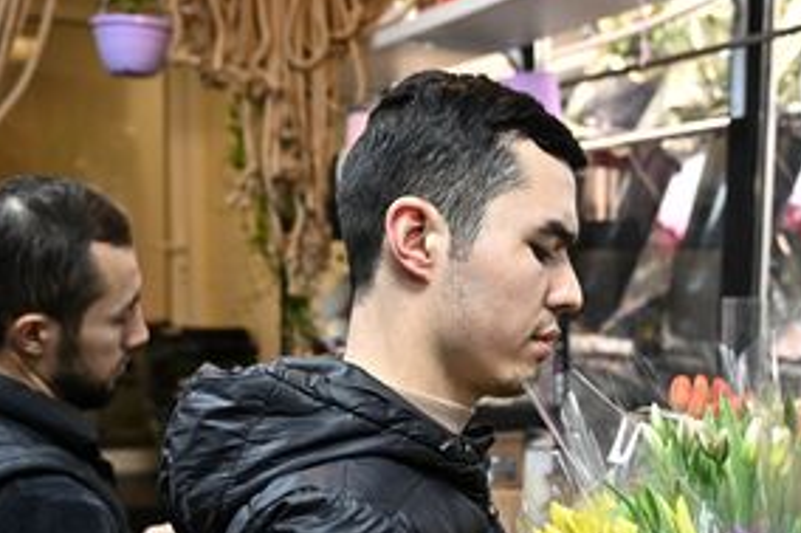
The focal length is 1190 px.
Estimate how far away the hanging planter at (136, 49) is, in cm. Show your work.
Opposite edges: (92, 35), (171, 35)
Actual span ≈ 17.0 cm
Apparent span = 171 - 92 = 79 px
Distance from the camera = focal length × actual span / apparent span = 1190 × 17.0 / 79 = 256.1 cm
